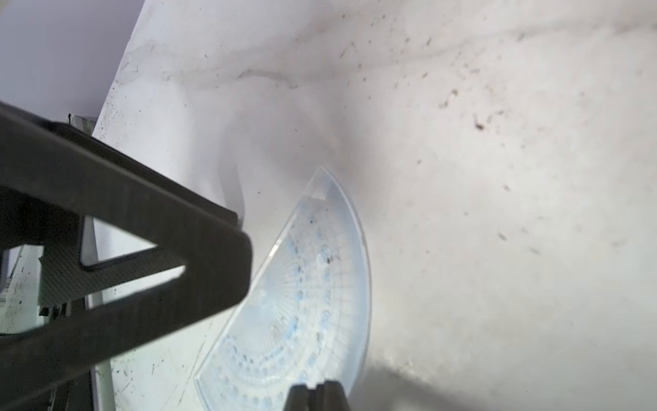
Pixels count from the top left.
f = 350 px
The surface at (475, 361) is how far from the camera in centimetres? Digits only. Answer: 8.3
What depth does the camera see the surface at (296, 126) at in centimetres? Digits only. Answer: 14.1
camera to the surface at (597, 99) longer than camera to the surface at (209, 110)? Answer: No.
